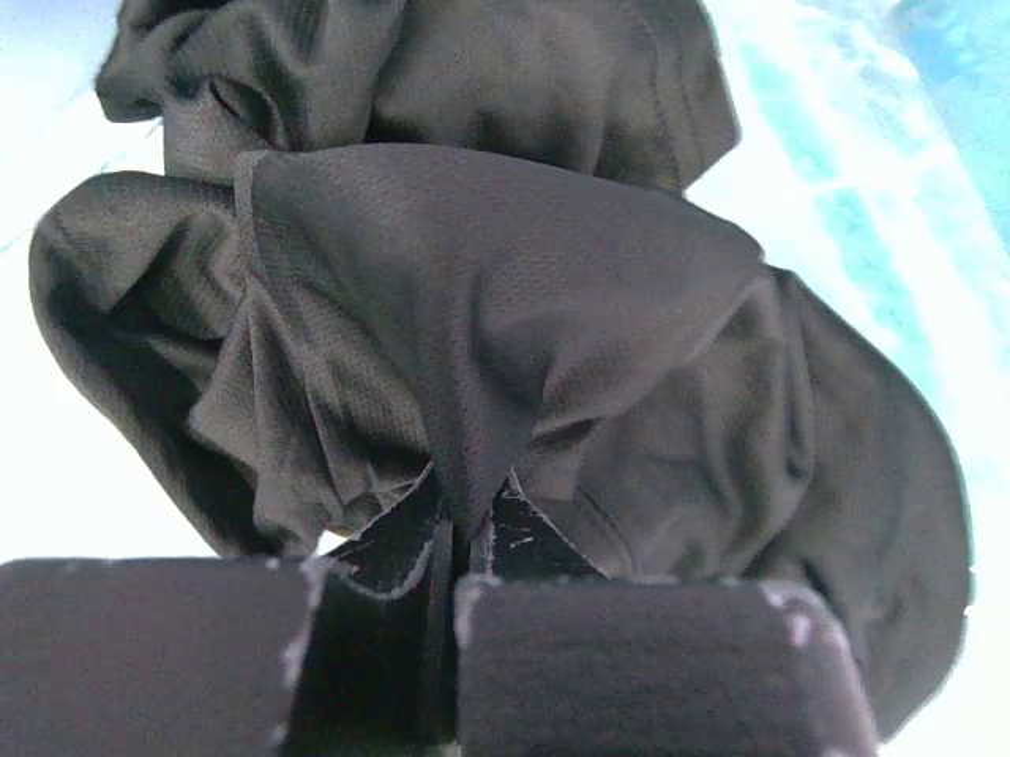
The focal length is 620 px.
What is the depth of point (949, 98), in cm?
17.5
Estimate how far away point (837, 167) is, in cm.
17.9
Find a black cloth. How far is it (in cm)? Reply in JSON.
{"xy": [310, 314], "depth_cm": 13.2}
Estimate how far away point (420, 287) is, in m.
0.120
